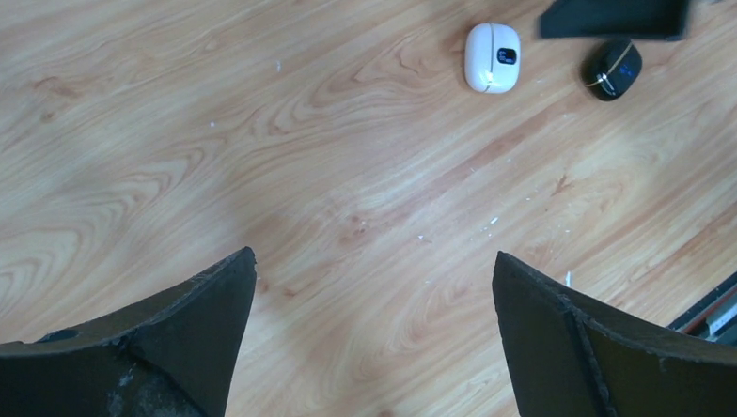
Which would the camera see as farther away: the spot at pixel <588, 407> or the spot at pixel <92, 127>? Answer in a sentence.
The spot at pixel <92, 127> sits farther back.
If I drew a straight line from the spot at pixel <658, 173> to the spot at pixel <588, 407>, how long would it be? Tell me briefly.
~407 millimetres
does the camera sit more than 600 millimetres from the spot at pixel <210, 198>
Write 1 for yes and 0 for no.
0
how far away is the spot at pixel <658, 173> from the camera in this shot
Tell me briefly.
397 millimetres or so.
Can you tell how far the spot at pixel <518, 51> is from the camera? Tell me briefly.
323 millimetres from the camera.
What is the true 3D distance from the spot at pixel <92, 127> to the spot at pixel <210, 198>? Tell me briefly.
Roughly 89 millimetres.
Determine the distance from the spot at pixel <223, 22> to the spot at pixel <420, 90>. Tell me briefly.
Approximately 155 millimetres.
